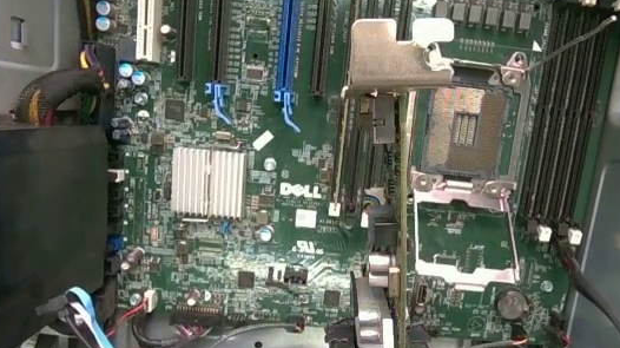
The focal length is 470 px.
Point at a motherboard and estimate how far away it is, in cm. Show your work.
Position in the image: (262, 170)
Edge pixels: (112, 126), (599, 126)
Apparent span = 599 - 112 = 487 px
True span ≈ 30.7 cm
Depth = focal length · true span / apparent span = 470 · 30.7 / 487 = 29.6 cm
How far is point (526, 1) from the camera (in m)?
0.284
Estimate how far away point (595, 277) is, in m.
0.296
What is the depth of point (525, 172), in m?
0.303
